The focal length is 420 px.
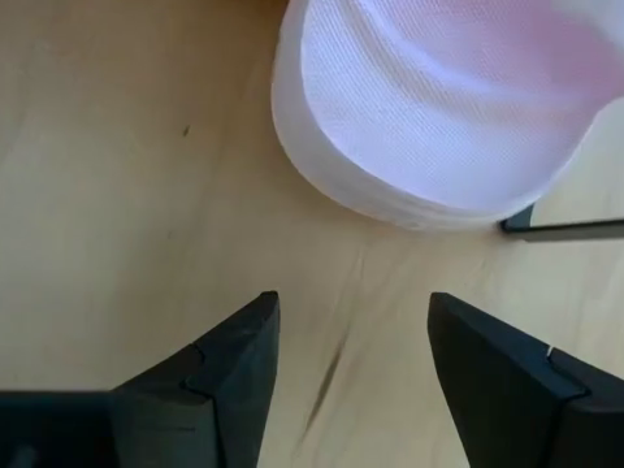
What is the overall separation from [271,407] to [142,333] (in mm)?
40

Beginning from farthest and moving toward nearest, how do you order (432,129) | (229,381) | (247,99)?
1. (247,99)
2. (432,129)
3. (229,381)

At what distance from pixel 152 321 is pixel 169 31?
76 millimetres

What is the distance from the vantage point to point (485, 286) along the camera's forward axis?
140mm

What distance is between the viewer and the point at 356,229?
0.126 meters

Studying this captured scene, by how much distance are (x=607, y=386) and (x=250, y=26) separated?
0.115 meters

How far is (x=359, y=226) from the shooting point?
0.413ft

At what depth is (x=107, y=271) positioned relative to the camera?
0.337 feet

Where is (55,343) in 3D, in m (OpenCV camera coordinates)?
(-0.061, 0.026, 0.098)

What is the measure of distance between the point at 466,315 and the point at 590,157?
0.111 meters

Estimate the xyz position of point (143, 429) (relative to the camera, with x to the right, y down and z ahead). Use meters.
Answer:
(-0.014, 0.017, 0.035)

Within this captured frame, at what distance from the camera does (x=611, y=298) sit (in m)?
0.159

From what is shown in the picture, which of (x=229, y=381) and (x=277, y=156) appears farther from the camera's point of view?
(x=277, y=156)

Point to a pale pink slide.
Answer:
(458, 105)

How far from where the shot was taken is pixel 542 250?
0.489 ft

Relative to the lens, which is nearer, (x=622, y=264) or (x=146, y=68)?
(x=146, y=68)

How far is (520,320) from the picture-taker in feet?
0.475

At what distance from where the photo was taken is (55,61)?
10.1cm
